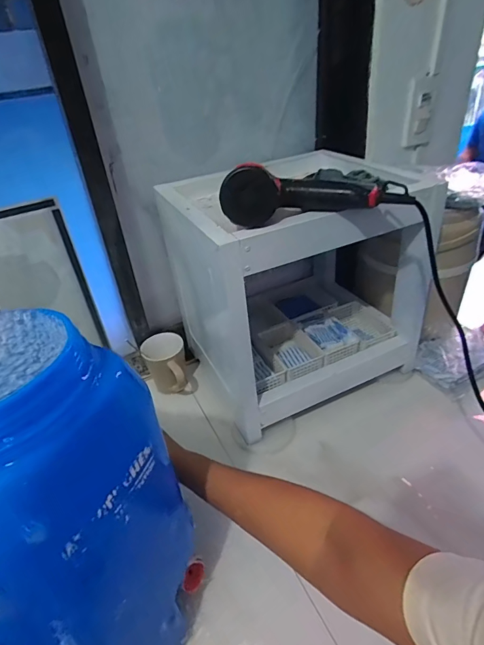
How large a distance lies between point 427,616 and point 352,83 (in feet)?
2.581

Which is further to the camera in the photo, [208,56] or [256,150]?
[256,150]

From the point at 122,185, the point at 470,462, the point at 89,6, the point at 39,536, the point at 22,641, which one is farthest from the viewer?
the point at 122,185

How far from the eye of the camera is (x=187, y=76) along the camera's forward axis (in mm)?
642

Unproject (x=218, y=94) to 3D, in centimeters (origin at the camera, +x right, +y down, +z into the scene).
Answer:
(-4.0, -38.4, 67.8)

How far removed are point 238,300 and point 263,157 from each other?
39.1 centimetres

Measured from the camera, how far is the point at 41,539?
0.791 ft

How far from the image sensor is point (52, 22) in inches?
19.68

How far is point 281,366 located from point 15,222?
47.8 centimetres

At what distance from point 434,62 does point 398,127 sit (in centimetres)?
11.6

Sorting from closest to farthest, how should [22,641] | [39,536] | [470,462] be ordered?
[39,536] → [22,641] → [470,462]

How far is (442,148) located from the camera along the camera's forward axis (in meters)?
0.854

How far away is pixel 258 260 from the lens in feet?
1.636

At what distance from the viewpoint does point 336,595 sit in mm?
338

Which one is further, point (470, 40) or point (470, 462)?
point (470, 40)

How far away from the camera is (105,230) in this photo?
659 millimetres

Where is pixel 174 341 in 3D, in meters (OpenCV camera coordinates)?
(-0.128, 0.037, 0.761)

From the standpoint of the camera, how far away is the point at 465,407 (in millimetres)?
697

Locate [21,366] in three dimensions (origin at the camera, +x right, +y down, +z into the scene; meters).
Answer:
(-0.141, 0.028, 0.258)

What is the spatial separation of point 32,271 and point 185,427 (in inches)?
14.41

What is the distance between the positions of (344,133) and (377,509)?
26.11 inches

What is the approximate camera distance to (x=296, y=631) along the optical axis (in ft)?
1.500
